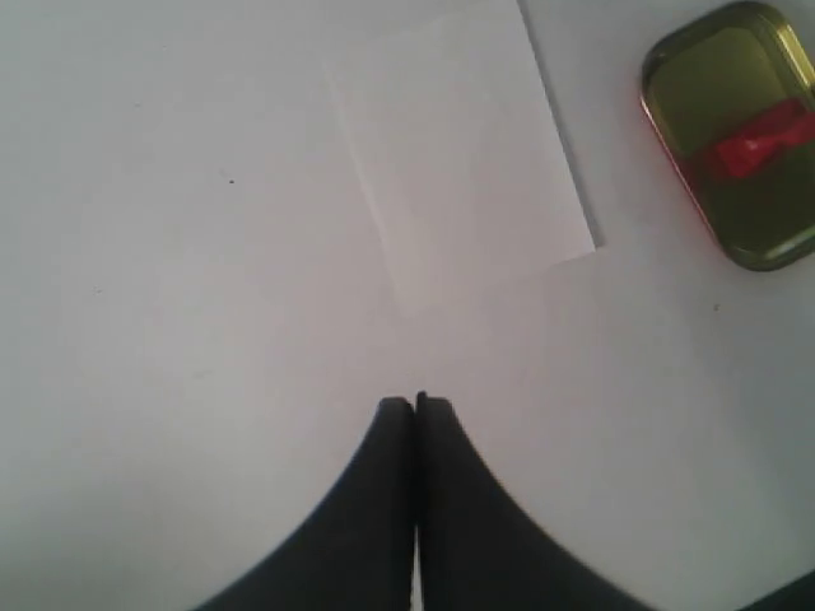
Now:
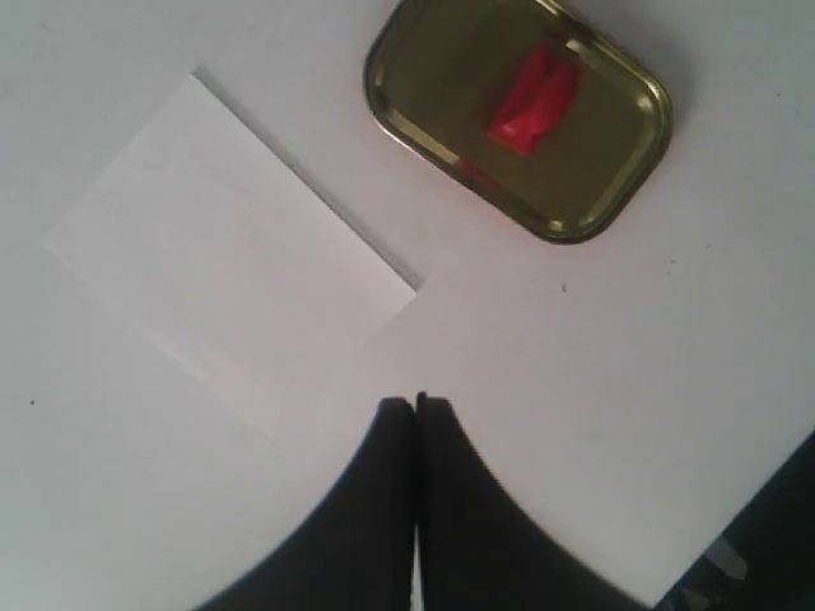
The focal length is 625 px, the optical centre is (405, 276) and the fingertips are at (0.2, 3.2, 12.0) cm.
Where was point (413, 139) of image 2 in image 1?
[657, 121]
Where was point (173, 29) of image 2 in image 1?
out of view
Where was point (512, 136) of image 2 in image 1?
[750, 150]
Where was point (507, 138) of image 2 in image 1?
[744, 150]
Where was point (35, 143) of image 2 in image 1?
out of view
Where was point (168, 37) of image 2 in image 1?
out of view
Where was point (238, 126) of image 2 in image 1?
[525, 48]
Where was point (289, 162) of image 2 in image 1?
[549, 95]
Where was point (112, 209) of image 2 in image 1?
[388, 64]
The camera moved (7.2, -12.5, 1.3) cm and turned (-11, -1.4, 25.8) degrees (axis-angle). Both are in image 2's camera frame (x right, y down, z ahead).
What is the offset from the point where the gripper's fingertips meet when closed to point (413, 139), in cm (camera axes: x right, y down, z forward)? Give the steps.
In image 1: (657, 121)
Lens distortion: small
With the camera's turn undone = (657, 121) rotated by (11, 1.4, -25.8) degrees = (567, -123)
Parallax in y = -123 − 139 = -262 px
Pixels from centre = -123 − 276 = -399 px
Depth = (focal length × move down − pixels from centre × move ahead) ÷ parallax = (625 × (-12.5) − (-399) × 1.3) ÷ (-262) = (-7812.5 − (-518.7)) ÷ (-262) = -7293.8 ÷ (-262) = 27.8 cm
Right of the camera = (x − centre x) × depth ÷ focal length = (413 − 405) × 27.8 ÷ 625 = 0.4 cm
Down from the camera = (y − centre y) × depth ÷ focal length = (139 − 276) × 27.8 ÷ 625 = -6.1 cm
From the fingertips = (right, down, depth) − fingertips = (0.4, -6.1, 27.8) − (0.2, 3.2, 12.0) = (0.2, -9.3, 15.8) cm
If I closed now, would that point be between the fingertips? no
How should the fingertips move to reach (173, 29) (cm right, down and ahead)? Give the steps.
In image 1: out of view, so can't triangulate
Depth by eye ≈ 27.5 cm
Right of the camera ≈ -10.1 cm
Down from the camera ≈ -10.7 cm
From the fingertips = (right, down, depth) − fingertips = (-10.1, -10.7, 27.5) − (0.2, 3.2, 12.0) = (-10.3, -13.9, 15.5) cm
If I closed now, would that point be between the fingertips? no
